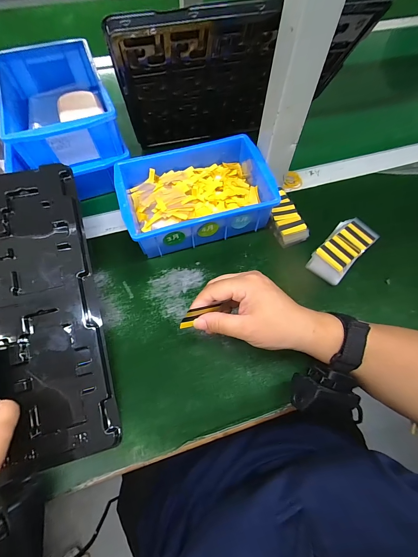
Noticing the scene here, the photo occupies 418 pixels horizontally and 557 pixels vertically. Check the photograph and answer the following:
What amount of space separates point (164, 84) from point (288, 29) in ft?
0.50

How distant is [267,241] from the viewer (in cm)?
38.6

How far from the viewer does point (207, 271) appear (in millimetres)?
367

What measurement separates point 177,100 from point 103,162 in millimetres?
133

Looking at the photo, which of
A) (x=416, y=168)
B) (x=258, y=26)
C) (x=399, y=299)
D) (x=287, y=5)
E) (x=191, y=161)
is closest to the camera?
(x=287, y=5)

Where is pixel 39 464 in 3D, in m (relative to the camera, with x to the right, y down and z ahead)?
(-0.160, 0.176, 0.252)

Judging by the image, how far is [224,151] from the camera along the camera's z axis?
1.336 ft

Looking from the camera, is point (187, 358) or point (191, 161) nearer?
point (187, 358)

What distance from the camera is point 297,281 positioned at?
0.36 meters

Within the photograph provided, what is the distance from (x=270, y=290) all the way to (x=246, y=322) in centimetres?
3.6

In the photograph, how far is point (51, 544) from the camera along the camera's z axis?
765 millimetres

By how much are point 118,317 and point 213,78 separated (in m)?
0.32

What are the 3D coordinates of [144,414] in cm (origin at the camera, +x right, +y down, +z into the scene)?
(-7.1, 14.9, 28.8)

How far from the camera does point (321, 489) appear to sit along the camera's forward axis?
20.5 centimetres

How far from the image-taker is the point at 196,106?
1.309 ft

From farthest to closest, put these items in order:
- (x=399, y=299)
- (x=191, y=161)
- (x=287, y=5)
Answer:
(x=191, y=161)
(x=399, y=299)
(x=287, y=5)

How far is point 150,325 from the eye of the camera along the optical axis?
332mm

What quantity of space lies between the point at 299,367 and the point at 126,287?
0.780 feet

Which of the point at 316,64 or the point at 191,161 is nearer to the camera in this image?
the point at 316,64

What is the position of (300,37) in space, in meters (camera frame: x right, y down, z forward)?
(0.083, -0.218, 0.245)

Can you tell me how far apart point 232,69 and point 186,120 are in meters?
0.12

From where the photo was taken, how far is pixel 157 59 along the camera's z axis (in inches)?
11.63

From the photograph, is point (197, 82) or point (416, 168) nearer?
point (197, 82)
